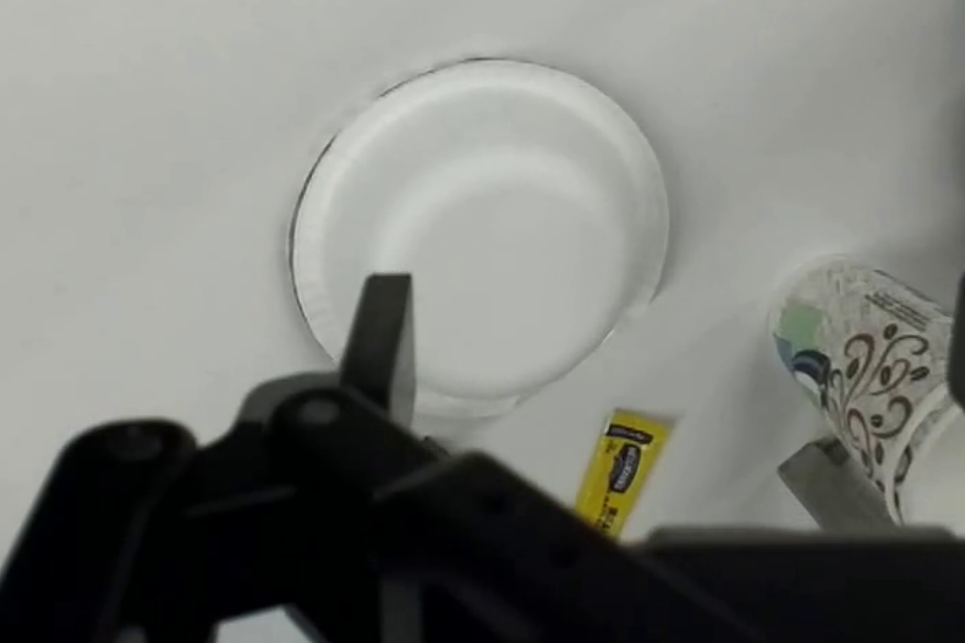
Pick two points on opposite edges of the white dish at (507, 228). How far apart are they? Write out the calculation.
Real span ≈ 12.6 cm
Edges: (363, 110), (589, 353)
Span in the image = √((589 - 363)² + (353 - 110)²) = 332 px
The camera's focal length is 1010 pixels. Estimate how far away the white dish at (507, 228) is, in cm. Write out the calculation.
Distance from the camera = focal length · real span / span in the image = 1010 · 12.6 / 332 = 38.3 cm
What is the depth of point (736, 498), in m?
0.503
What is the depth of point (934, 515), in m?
0.360
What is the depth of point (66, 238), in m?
0.364
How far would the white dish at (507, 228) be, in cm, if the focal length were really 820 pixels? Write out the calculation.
Distance from the camera = focal length · real span / span in the image = 820 · 12.6 / 332 = 31.1 cm
